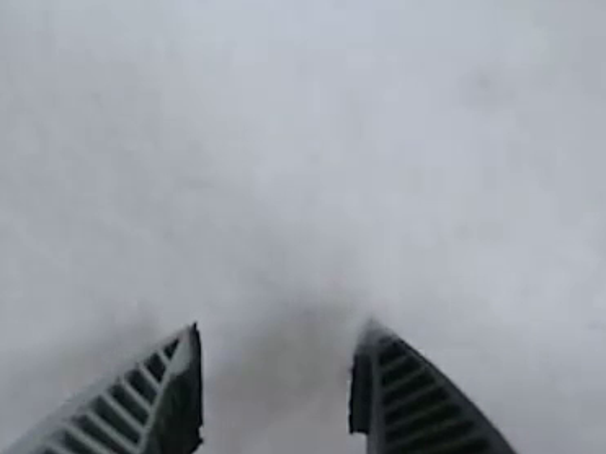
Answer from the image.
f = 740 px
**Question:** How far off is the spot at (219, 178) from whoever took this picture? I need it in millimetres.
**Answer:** 113

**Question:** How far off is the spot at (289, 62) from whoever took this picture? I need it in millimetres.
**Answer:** 110

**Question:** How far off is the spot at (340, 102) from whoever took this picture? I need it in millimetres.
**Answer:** 112

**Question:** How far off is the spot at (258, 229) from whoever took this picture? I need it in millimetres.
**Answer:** 116

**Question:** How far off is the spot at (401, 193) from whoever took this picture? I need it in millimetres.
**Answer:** 117

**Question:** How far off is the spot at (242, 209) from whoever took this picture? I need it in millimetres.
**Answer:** 115

